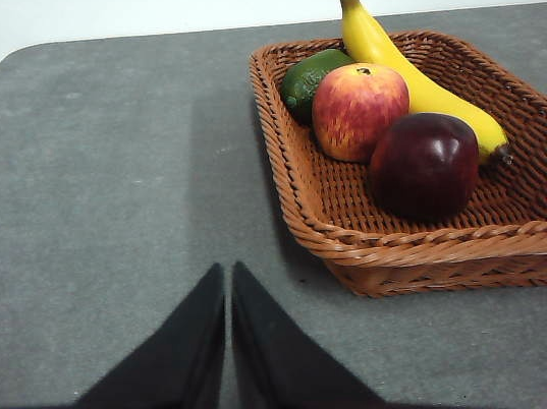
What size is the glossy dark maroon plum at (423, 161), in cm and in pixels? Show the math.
Physical span ≈ 6.6 cm
Edges: (416, 221), (430, 113)
Apparent span = √((430 − 416)² + (221 − 113)²) = 109 px
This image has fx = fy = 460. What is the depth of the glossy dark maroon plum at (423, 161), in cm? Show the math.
Distance = focal length × physical span / apparent span = 460 × 6.6 / 109 = 27.9 cm
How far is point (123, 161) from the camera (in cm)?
39.8
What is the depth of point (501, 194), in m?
0.312
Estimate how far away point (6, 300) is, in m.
0.273
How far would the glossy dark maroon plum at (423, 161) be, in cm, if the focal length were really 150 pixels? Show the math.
Distance = focal length × physical span / apparent span = 150 × 6.6 / 109 = 9.1 cm
